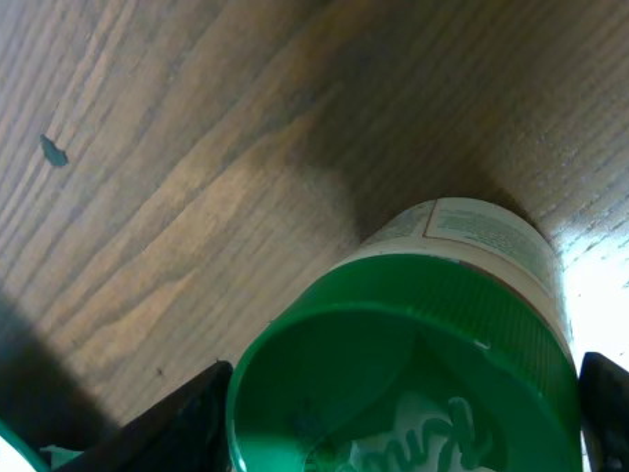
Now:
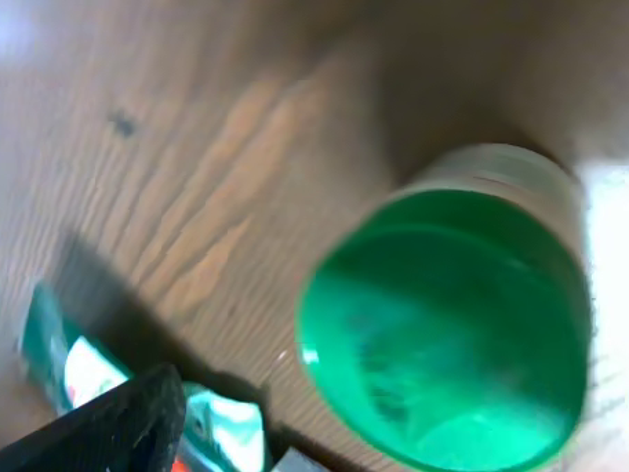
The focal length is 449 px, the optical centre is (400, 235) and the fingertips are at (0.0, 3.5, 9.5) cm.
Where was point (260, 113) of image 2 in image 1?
[218, 161]
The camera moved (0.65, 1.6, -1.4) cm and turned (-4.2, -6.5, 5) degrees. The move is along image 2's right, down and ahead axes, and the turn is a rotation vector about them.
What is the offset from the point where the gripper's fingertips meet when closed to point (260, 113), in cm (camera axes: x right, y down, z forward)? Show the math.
Match in image 1: (218, 161)
Lens distortion: small
Corrected for the turn = (218, 161) rotated by (4.2, 6.5, -5) degrees = (266, 144)
Parallax in y = 144 − 113 = 31 px
Pixels from centre = 144 − 235 = -91 px
Depth = (focal length × move down − pixels from centre × move ahead) / parallax = (449 × 1.6 − (-91) × (-1.4)) / 31 = (718.4 − 127.4) / 31 = 591 / 31 = 19.1 cm
Right of the camera = (x − centre x) × depth / focal length = (260 − 400) × 19.1 / 449 = -6.0 cm
Down from the camera = (y − centre y) × depth / focal length = (113 − 235) × 19.1 / 449 = -5.2 cm
From the fingertips = (right, down, depth) − fingertips = (-6.0, -5.2, 19.1) − (0.0, 3.5, 9.5) = (-6.0, -8.7, 9.6) cm
Would the fingertips close on that exact spot? no
